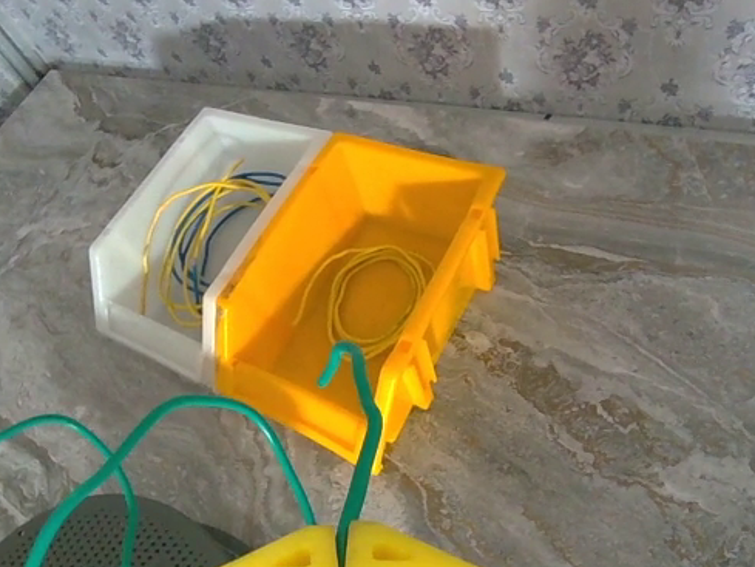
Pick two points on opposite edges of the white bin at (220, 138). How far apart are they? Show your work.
Actual span: about 18.6 cm
Edges: (136, 350), (244, 115)
Span in the image = sqrt((244 - 136)^2 + (350 - 115)^2) = 259 px
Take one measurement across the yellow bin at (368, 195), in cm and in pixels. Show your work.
Actual span: about 18.3 cm
Edges: (285, 423), (428, 153)
Span in the image = sqrt((428 - 285)^2 + (423 - 153)^2) = 306 px
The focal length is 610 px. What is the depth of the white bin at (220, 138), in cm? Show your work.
Depth = focal length * actual span / span in the image = 610 * 18.6 / 259 = 43.8 cm
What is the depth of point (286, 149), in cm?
42.8
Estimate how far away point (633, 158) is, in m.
0.414
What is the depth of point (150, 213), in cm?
43.7
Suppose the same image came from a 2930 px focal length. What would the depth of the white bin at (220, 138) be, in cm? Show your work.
Depth = focal length * actual span / span in the image = 2930 * 18.6 / 259 = 210.4 cm
